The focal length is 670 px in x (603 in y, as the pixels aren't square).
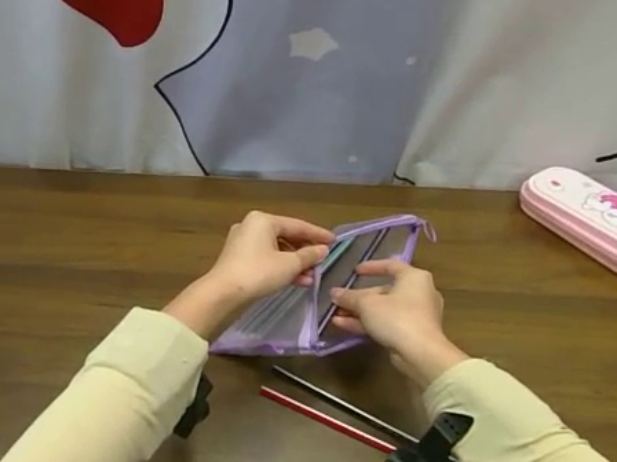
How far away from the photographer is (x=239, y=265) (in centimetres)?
47.1

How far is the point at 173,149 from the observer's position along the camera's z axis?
75.4 cm

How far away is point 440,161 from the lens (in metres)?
0.783

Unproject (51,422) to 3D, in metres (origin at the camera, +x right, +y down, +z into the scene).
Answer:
(-0.140, 0.116, 0.353)

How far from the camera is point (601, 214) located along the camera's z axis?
0.726 meters

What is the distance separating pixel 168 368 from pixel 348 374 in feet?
0.763

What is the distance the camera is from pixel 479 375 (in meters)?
0.445

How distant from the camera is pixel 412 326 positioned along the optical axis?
0.489 metres

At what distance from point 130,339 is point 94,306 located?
22.9cm

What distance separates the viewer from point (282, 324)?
1.948 ft

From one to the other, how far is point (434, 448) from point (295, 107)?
410 millimetres

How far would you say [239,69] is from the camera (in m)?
0.686

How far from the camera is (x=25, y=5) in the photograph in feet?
2.037

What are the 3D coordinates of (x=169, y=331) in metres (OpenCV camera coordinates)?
(-0.086, 0.069, 0.409)

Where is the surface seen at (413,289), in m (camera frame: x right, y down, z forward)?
(0.077, 0.048, 0.521)

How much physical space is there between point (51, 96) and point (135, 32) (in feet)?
0.447
